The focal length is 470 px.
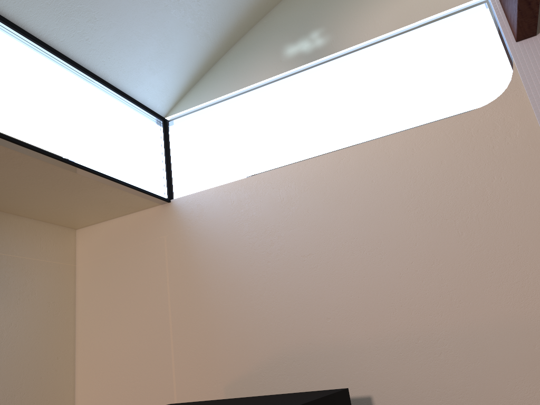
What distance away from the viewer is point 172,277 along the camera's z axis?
2.76 meters

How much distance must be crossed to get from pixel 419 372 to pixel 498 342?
35 centimetres

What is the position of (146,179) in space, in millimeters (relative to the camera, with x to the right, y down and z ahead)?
(-749, -253, 2841)

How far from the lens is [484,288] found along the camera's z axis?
202 centimetres

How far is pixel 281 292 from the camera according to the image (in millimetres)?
2434

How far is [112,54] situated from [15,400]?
1972 millimetres

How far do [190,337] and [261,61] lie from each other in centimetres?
172

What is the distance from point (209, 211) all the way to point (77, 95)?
95 cm

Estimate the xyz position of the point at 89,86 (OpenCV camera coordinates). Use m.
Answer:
(-1.01, -0.76, 2.62)

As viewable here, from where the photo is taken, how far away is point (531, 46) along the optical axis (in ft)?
7.25

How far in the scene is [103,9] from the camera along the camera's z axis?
241cm

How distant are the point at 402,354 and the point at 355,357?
0.73 feet

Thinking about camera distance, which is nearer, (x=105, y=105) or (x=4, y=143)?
(x=4, y=143)

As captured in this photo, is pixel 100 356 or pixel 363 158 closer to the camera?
pixel 363 158

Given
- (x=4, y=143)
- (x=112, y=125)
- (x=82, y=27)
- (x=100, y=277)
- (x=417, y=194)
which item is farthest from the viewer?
(x=100, y=277)

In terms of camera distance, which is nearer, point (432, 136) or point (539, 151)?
point (539, 151)

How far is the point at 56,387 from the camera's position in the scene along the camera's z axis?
278 centimetres

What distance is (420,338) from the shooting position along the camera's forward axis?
6.85 feet

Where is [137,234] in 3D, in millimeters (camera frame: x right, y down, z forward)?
(-842, 87, 2968)

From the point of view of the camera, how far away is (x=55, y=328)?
2873 millimetres

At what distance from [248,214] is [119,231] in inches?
37.4

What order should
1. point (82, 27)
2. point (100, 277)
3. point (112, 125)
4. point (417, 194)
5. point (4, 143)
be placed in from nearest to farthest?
point (4, 143), point (417, 194), point (82, 27), point (112, 125), point (100, 277)

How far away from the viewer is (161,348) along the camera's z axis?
8.82 feet
